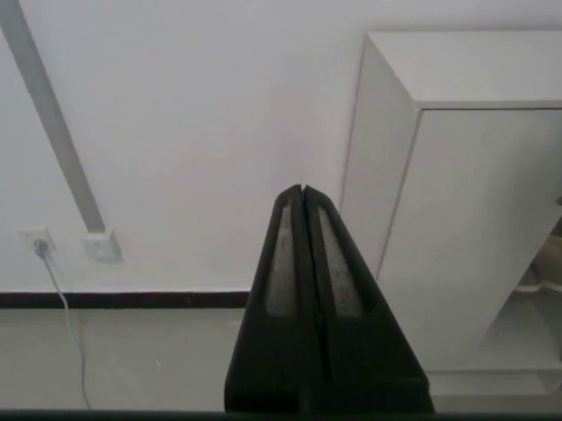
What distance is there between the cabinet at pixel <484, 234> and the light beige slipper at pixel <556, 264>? 38.7 centimetres.
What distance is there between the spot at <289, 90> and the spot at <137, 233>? 52.9 centimetres.
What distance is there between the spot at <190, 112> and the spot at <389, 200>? 43.1 centimetres.
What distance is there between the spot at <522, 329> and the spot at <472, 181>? 68.6 centimetres.
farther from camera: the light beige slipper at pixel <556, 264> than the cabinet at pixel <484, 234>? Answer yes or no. Yes.
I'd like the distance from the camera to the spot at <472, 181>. 52.5 centimetres.
